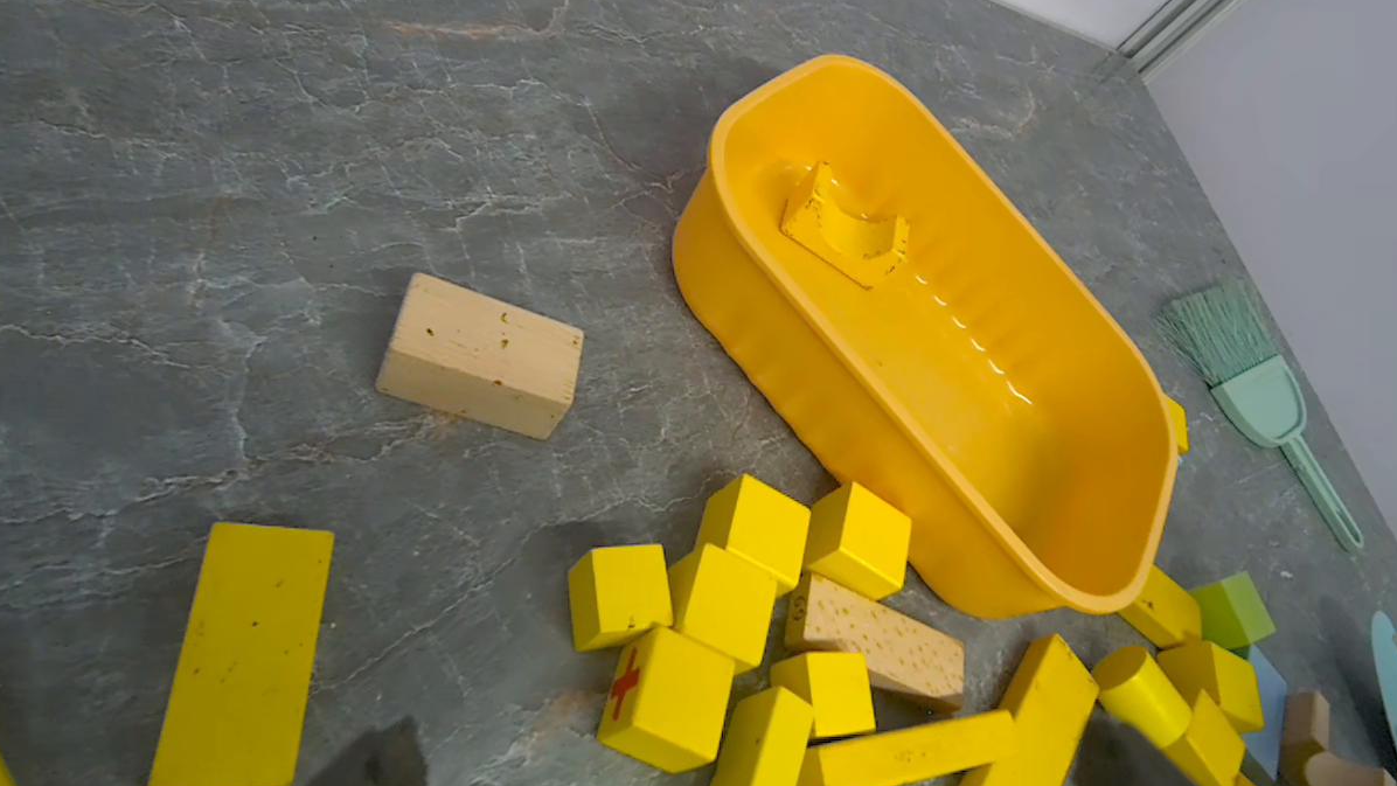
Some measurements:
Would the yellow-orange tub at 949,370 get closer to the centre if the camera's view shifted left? no
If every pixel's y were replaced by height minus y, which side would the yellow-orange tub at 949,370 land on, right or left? right
